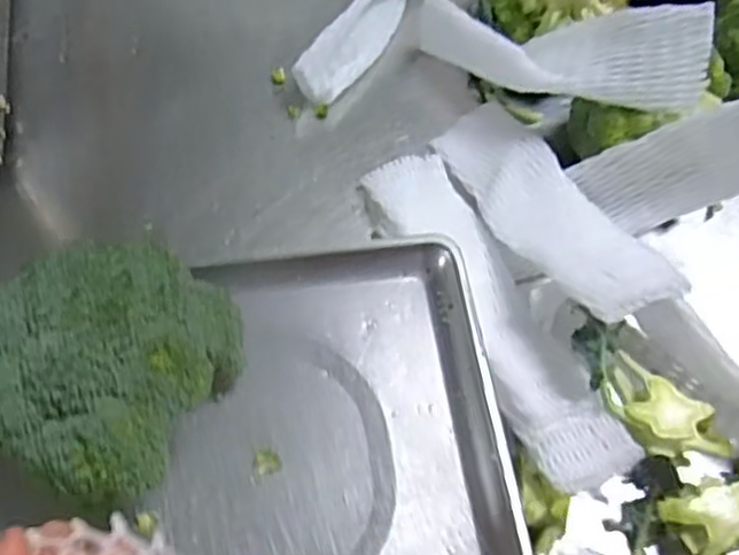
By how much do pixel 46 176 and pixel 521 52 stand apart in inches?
14.86

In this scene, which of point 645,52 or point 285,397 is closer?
point 285,397

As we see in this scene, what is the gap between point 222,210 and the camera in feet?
1.99

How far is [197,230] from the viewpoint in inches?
23.52

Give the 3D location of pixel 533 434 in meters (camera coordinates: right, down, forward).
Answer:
(0.100, 0.097, 0.489)

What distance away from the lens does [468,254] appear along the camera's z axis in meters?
0.57

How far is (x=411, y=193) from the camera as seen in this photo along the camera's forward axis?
1.990 feet

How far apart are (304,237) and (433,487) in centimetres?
24.5

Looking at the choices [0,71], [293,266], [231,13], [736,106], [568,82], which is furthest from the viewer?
[231,13]

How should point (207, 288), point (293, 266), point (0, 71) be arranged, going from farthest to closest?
point (0, 71), point (293, 266), point (207, 288)

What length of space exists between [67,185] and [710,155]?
47.1cm

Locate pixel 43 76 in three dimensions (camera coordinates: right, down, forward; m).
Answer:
(-0.271, -0.166, 0.652)

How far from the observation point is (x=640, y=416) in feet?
1.67

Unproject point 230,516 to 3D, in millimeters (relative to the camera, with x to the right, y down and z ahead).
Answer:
(-72, 124, 405)

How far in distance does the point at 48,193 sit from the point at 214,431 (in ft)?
0.96

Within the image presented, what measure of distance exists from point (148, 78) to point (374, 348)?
0.34 m

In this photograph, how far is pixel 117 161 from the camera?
62.8 centimetres

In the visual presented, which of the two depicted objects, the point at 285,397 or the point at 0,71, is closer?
the point at 285,397

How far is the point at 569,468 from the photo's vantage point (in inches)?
19.12

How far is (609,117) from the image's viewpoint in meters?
0.57

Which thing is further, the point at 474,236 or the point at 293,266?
the point at 474,236

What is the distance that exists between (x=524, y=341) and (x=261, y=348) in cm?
19.0

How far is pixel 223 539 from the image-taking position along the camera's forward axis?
0.40m
